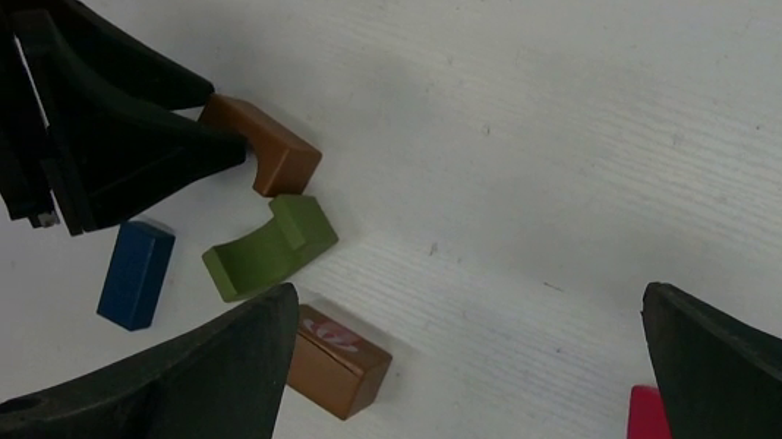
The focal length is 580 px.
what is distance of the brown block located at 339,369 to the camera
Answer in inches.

roughly 10.7 inches

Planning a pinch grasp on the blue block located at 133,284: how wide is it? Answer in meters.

roughly 0.032 meters

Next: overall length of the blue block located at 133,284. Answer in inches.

roughly 2.4 inches

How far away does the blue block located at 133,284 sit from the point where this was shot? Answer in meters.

roughly 0.330 meters

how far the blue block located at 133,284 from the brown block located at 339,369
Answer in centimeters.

roughly 15.0 centimeters

